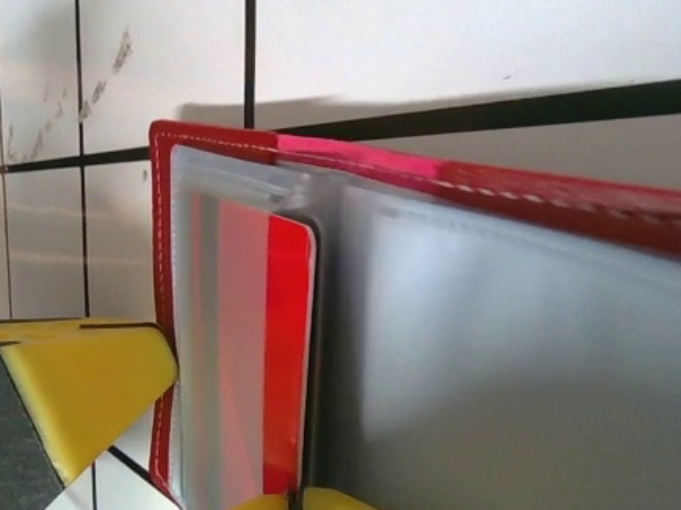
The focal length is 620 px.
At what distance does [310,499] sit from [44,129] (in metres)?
0.207

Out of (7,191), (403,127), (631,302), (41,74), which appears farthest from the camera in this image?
(7,191)

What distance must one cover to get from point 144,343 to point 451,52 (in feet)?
0.328

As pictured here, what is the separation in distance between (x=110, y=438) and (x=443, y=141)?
101mm

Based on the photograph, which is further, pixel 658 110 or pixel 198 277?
pixel 198 277

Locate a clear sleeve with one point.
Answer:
[534,388]

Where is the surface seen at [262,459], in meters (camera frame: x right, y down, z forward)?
(-0.016, 0.042, 0.124)

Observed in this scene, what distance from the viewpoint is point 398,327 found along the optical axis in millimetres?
103

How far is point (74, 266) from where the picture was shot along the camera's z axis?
221 millimetres

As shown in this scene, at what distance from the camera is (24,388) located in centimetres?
13.0

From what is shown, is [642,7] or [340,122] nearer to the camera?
[642,7]

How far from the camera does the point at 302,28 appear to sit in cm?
12.4

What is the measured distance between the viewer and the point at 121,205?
189mm

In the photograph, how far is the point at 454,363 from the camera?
0.095 metres

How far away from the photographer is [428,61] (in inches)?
4.06

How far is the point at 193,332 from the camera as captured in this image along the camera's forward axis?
150 mm

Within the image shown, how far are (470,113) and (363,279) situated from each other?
32 millimetres

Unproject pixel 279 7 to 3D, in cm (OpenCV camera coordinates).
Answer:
(-1.3, -5.1, 12.9)
